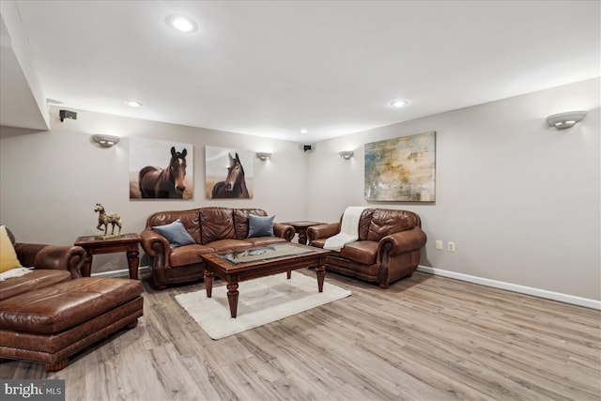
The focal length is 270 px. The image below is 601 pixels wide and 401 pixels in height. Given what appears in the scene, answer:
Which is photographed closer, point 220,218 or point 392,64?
point 392,64

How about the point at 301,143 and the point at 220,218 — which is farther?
the point at 301,143

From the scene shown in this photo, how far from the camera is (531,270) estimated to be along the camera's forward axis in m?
3.13

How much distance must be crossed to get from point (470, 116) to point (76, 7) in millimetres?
4107

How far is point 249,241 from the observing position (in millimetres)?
4164

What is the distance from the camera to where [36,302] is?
6.02 feet

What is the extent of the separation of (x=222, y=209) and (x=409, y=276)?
3.10m

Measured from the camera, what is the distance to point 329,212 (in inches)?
216

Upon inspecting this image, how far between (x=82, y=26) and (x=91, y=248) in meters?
2.28

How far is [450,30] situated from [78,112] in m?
4.36

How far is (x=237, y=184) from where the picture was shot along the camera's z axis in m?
4.91

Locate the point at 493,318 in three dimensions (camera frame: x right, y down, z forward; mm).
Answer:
(1822, 1117, 2553)

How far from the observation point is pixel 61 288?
2.12 metres

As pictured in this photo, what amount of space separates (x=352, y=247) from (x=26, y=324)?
3.11 meters

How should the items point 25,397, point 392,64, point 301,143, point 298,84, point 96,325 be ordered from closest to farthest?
point 25,397
point 96,325
point 392,64
point 298,84
point 301,143

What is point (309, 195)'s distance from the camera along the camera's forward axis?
19.5ft

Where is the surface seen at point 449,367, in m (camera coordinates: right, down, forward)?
(1.01, 1.14, 1.84)

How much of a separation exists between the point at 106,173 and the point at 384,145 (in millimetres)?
4189

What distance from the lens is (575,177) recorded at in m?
2.83

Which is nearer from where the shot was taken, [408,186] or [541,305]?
[541,305]

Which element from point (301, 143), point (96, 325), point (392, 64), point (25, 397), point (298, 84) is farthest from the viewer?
point (301, 143)

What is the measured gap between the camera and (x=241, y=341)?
216 centimetres

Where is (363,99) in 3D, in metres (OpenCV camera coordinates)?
(0.77, -1.24, 3.30)
